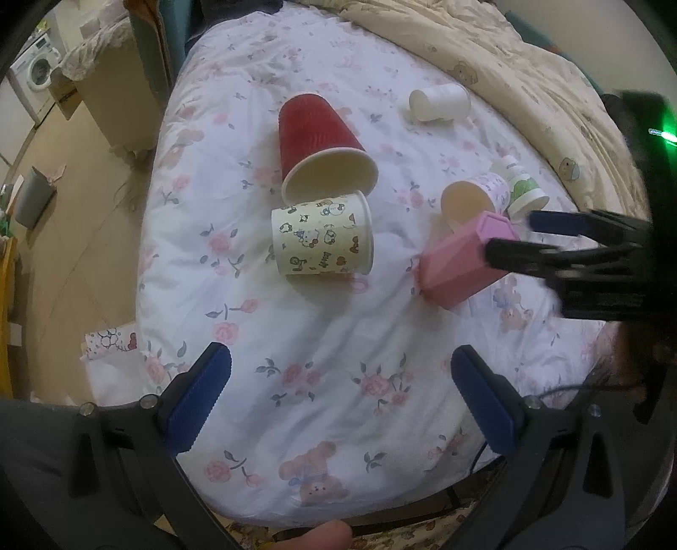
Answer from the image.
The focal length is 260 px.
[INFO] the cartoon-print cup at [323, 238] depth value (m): 0.180
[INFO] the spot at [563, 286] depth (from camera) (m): 0.079
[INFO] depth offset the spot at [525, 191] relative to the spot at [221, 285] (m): 0.059
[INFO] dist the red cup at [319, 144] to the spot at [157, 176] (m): 0.184
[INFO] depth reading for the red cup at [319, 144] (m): 0.184
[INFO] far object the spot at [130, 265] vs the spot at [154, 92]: spot at [130, 265]
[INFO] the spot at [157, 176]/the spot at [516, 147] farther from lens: spot at [516, 147]
